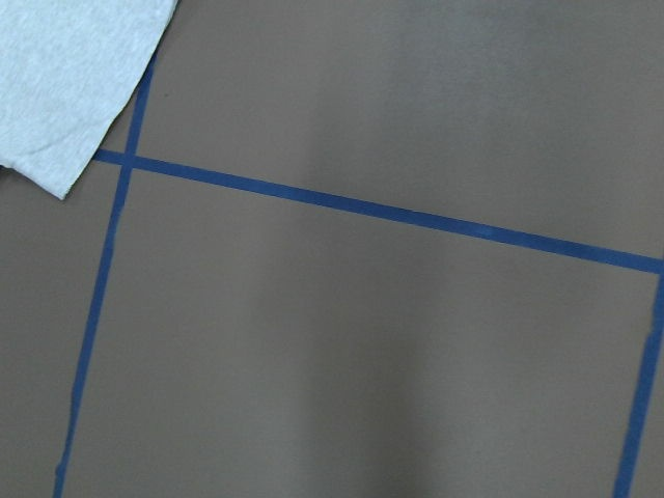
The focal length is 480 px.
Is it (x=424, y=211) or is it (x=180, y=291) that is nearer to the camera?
(x=424, y=211)

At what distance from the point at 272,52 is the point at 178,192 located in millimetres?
131

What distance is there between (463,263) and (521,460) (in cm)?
14.1

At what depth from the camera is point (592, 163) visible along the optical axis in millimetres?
330

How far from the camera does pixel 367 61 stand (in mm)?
358

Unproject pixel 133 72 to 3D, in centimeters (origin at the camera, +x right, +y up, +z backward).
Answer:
(-16.0, 14.1, -38.5)

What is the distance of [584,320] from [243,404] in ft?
0.825

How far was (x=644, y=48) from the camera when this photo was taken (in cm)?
32.7

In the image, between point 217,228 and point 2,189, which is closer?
point 217,228

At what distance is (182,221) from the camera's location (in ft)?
1.234

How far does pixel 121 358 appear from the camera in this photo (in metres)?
0.379

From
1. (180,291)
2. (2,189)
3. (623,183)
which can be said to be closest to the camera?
(623,183)

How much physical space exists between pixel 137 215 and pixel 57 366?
0.140 m

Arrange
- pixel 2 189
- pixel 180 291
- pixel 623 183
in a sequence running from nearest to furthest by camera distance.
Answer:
pixel 623 183 < pixel 180 291 < pixel 2 189

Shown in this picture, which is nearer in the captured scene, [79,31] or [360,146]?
[360,146]

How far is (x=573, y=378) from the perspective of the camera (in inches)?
12.86

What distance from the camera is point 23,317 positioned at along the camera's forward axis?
39.4 cm

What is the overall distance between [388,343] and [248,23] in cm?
26.8

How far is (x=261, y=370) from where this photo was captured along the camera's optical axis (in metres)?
0.361

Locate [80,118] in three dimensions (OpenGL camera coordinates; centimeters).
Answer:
(-20.6, 10.5, -39.0)

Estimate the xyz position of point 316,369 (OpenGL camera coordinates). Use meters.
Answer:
(-0.012, -0.090, -0.354)

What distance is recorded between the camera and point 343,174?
14.04 inches

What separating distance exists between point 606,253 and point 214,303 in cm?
28.3
